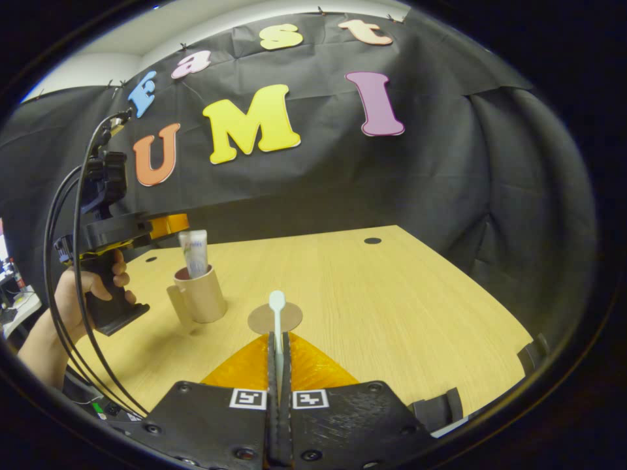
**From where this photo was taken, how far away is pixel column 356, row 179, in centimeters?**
66.7

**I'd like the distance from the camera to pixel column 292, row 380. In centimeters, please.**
7.8

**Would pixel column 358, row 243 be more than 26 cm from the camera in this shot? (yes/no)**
Yes

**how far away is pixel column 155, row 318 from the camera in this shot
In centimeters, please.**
30.3

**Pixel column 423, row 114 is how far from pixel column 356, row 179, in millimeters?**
396

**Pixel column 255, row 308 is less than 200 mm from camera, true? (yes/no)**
No

